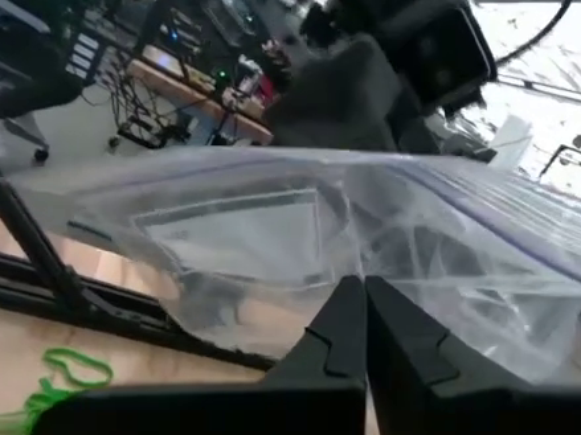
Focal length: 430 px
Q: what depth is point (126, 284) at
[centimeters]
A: Approx. 63.3 centimeters.
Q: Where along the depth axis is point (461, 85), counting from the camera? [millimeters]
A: Approx. 211 millimeters.
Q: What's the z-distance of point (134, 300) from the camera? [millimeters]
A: Approx. 578 millimeters.
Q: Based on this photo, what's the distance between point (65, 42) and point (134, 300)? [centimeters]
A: Approx. 183.2 centimeters.
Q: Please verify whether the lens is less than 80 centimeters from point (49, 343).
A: Yes.
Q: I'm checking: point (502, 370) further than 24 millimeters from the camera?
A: Yes.
